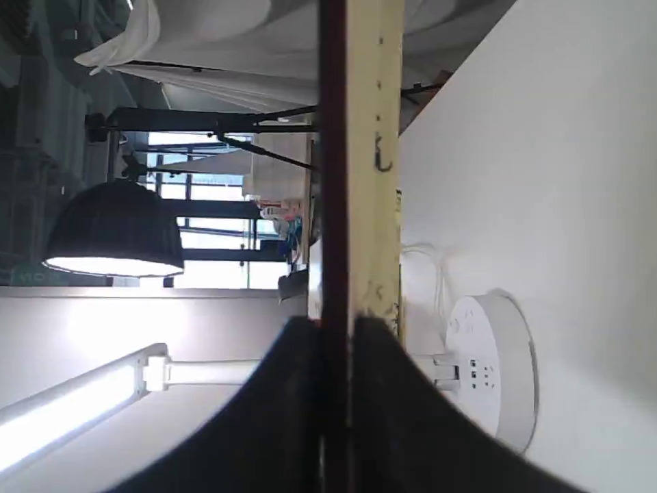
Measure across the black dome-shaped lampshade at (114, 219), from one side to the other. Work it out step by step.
Real size: about 53.0 cm
Edge pixels: (112, 275), (116, 181)
Size in pixels = sqrt((116 - 112)^2 + (275 - 181)^2) = 94 px
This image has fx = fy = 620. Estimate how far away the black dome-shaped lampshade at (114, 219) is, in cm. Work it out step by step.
Depth = focal length * real size / size in pixels = 620 * 53.0 / 94 = 349.6 cm
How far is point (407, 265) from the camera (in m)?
0.92
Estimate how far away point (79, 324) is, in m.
3.57
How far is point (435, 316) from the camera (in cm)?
77.7
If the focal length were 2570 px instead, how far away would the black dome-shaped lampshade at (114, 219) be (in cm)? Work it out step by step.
Depth = focal length * real size / size in pixels = 2570 * 53.0 / 94 = 1449.0 cm
